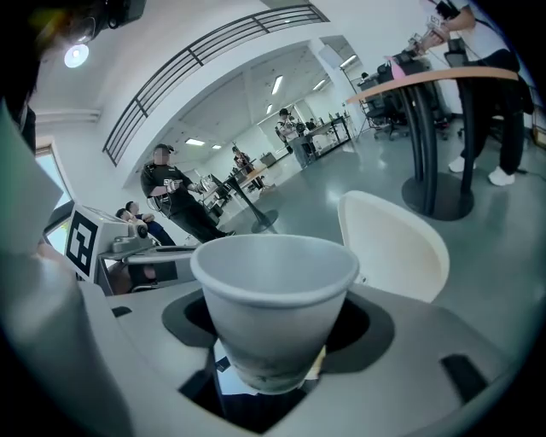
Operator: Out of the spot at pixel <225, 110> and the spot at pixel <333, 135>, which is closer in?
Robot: spot at pixel <333, 135>
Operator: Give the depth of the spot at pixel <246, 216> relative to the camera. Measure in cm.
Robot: 237
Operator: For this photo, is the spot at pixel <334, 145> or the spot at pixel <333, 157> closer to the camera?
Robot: spot at pixel <333, 157>
